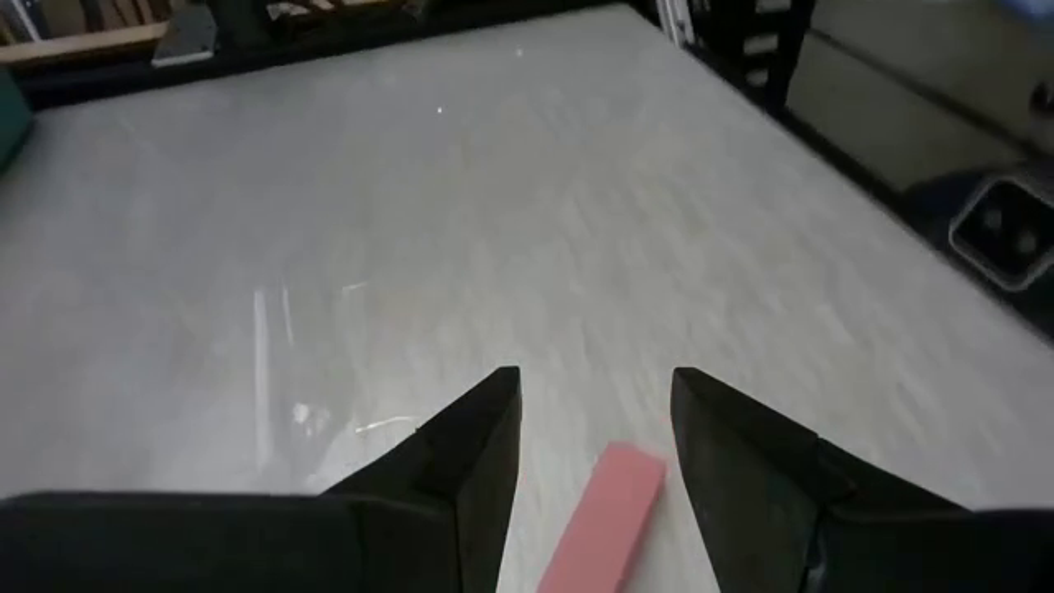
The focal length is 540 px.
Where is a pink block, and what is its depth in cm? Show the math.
Pixel: (606, 511)
Edge pixels: (574, 513), (639, 542)
Size in the image = sqrt((639 - 574)^2 + (542 - 513)^2) = 71 px
Real size: about 2.4 cm
Depth = focal length * real size / size in the image = 540 * 2.4 / 71 = 18.3 cm
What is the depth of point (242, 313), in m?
0.279
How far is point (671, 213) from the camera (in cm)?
31.6
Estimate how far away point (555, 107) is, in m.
0.403
